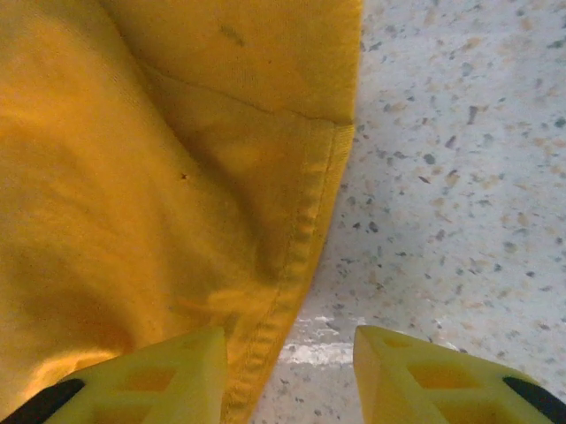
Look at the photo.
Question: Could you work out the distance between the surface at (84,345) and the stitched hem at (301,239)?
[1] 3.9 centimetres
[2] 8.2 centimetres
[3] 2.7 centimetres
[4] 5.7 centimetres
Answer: [2]

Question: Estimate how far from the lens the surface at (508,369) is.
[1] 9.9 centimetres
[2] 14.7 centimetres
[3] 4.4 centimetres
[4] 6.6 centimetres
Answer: [4]

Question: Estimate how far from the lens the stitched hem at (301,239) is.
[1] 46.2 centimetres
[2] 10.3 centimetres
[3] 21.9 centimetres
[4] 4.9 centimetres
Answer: [2]

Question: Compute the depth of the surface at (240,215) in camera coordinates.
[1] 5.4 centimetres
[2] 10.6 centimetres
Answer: [2]

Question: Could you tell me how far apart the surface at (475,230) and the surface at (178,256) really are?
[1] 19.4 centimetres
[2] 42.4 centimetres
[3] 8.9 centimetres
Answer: [3]

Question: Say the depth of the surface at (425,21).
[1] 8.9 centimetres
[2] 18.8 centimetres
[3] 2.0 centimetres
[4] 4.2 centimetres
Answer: [1]

